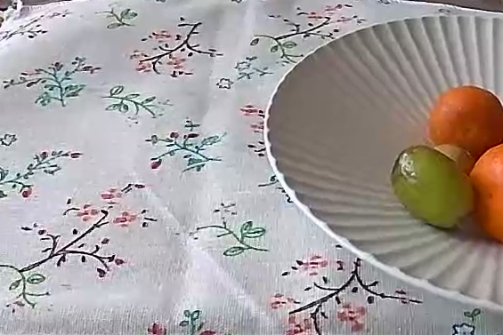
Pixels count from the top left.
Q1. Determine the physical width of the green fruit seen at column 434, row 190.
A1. Roughly 0.035 meters

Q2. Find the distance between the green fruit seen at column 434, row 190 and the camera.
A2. Roughly 0.251 meters

